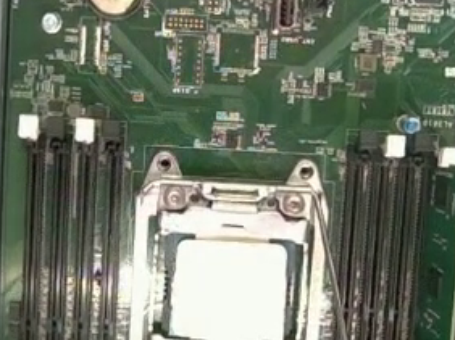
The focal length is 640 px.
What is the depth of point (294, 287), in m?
0.252
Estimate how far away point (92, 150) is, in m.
0.248
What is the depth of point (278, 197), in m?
0.251
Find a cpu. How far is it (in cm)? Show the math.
Position in the image: (236, 287)
Opposite edges: (170, 292), (286, 298)
Size in the image = √((286 − 170)² + (298 − 292)²) = 116 px
Actual size ≈ 4.6 cm
Distance = focal length × actual size / size in the image = 640 × 4.6 / 116 = 25.4 cm
